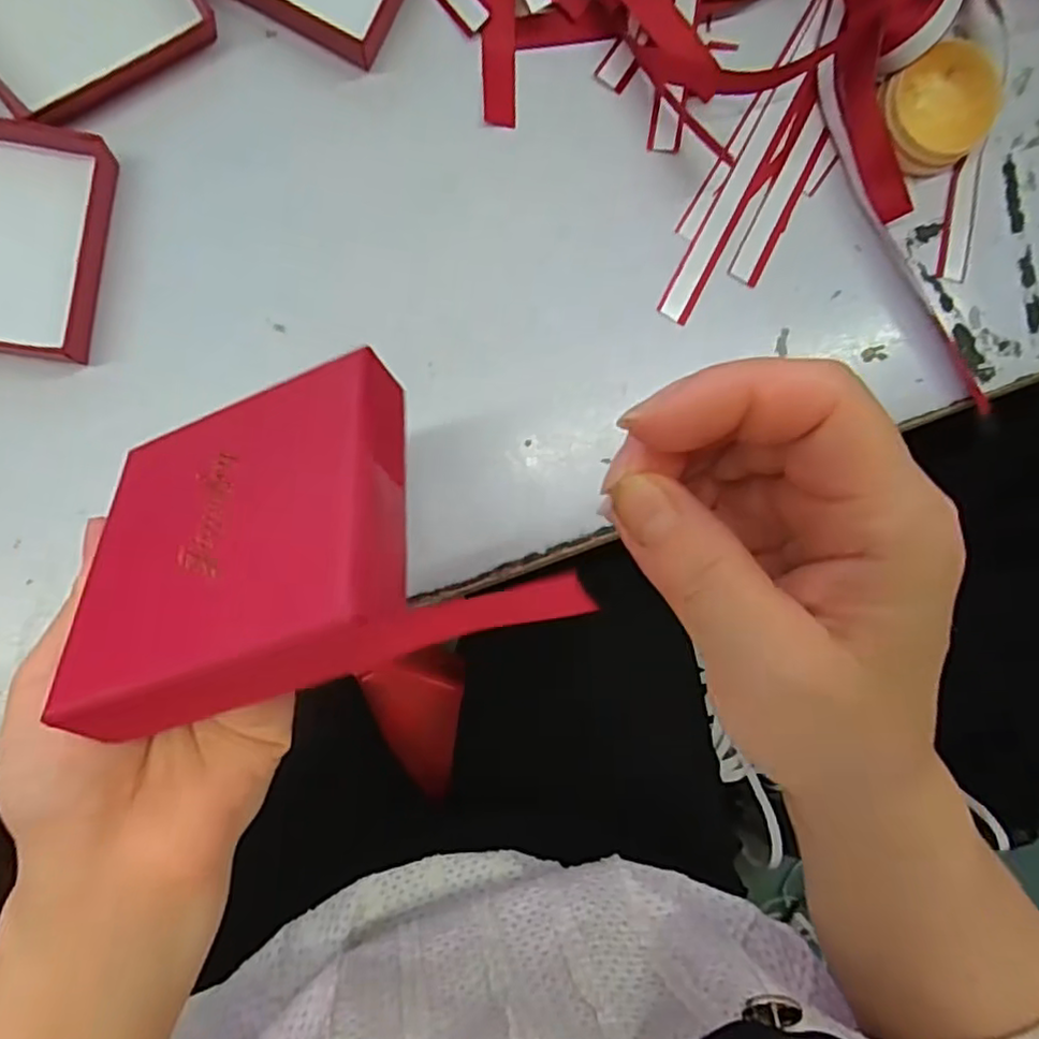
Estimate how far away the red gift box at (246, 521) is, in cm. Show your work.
Opposite edges: (43, 711), (405, 552)
Physical size: about 10.4 cm
Size in the image = sqrt((405 - 43)^2 + (711 - 552)^2) = 395 px
Focal length: about 680 px
Depth = focal length * physical size / size in the image = 680 * 10.4 / 395 = 17.9 cm
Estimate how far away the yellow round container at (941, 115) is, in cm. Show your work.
Opposite edges: (892, 143), (998, 69)
Physical size: about 6.5 cm
Size in the image = sqrt((998 - 892)^2 + (143 - 69)^2) = 129 px
Depth = focal length * physical size / size in the image = 680 * 6.5 / 129 = 34.3 cm
